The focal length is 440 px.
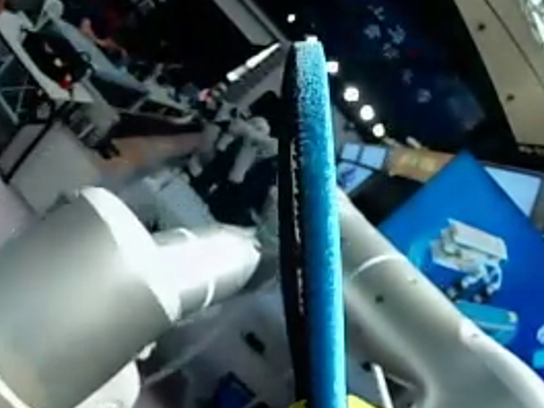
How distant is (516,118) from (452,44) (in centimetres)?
126.9

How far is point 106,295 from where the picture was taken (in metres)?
0.20

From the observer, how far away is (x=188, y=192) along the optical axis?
2590 millimetres

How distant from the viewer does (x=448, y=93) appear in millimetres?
5171

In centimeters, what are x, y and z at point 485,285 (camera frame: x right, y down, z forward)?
(74.6, 28.5, 138.5)

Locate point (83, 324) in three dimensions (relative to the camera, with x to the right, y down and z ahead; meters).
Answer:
(-0.095, 0.057, 0.196)

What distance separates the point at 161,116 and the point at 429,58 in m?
3.33

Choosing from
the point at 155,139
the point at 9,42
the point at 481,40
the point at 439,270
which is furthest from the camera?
the point at 481,40

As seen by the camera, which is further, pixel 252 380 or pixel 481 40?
pixel 481 40

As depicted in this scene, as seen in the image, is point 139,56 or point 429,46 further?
point 429,46

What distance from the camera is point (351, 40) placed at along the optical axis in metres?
5.02

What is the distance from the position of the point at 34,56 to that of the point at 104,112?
658 mm

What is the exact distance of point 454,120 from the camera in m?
5.25

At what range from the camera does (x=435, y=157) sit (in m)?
4.98

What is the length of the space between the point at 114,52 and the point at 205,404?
2973 millimetres

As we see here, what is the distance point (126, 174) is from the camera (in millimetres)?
2829

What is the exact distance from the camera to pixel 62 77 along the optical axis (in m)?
1.90

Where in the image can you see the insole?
(312, 244)
